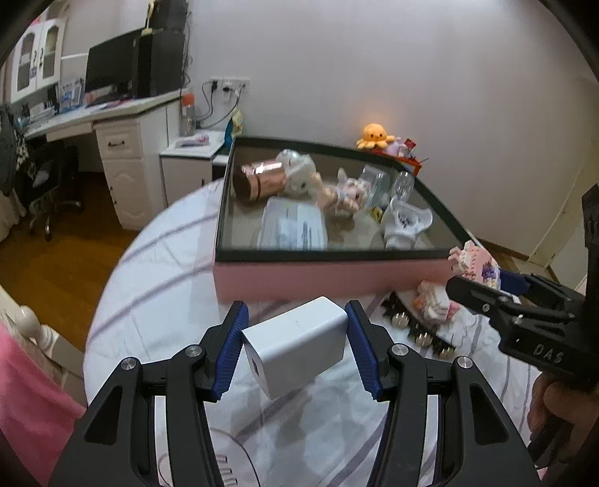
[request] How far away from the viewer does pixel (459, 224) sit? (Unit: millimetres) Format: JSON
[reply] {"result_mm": 239}
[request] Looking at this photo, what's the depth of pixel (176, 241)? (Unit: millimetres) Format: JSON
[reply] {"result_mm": 214}
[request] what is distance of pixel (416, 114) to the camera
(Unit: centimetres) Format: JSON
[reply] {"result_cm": 110.6}
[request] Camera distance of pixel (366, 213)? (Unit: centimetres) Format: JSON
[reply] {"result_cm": 30.8}
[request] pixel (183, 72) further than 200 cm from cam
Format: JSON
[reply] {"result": false}
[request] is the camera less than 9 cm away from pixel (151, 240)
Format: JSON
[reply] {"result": false}
